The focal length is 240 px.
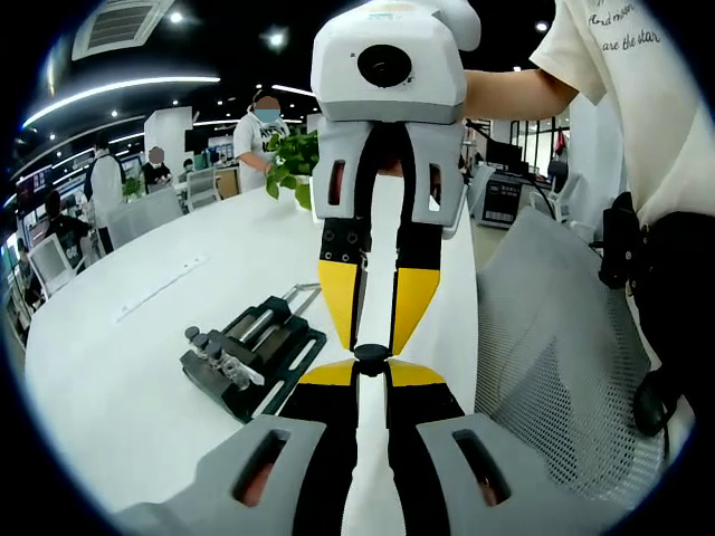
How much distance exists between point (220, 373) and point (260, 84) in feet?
17.611

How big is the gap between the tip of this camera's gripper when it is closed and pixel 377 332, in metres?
0.188

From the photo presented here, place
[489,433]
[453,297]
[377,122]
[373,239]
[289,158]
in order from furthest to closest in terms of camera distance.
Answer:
[289,158] → [373,239] → [453,297] → [377,122] → [489,433]

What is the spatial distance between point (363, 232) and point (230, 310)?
309mm

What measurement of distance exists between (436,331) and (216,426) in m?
0.291

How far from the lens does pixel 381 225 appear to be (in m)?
0.691

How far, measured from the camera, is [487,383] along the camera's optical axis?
0.223 meters

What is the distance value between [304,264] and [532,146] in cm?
568.9

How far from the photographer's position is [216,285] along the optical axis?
1.288 ft

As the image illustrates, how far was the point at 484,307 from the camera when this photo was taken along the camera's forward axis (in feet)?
1.109

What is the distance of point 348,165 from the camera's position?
0.124 meters

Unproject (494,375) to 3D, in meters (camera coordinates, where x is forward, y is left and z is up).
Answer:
(0.225, -0.152, -0.136)

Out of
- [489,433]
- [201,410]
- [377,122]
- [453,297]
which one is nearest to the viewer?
[489,433]

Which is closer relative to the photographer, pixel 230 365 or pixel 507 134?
pixel 230 365

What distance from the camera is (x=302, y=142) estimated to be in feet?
2.209

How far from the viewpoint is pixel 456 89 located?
3.36 inches

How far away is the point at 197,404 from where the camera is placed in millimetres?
173

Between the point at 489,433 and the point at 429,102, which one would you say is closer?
the point at 489,433

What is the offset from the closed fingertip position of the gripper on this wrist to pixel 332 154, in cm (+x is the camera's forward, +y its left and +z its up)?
(1.0, 2.2, 11.9)

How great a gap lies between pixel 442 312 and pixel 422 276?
25.0 centimetres

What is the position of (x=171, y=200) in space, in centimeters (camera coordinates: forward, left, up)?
(100.3, 112.8, 35.0)

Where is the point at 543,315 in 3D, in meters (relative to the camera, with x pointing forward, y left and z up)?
(0.213, -0.207, -0.064)

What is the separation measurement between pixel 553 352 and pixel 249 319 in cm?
35.3

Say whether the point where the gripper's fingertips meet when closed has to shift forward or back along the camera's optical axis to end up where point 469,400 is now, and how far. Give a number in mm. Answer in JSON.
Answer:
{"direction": "forward", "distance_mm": 83}

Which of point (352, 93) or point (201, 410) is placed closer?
point (352, 93)

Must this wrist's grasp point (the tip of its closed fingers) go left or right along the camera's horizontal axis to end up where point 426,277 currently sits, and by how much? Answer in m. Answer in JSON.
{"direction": "right", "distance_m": 0.026}

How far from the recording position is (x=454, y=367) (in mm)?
241
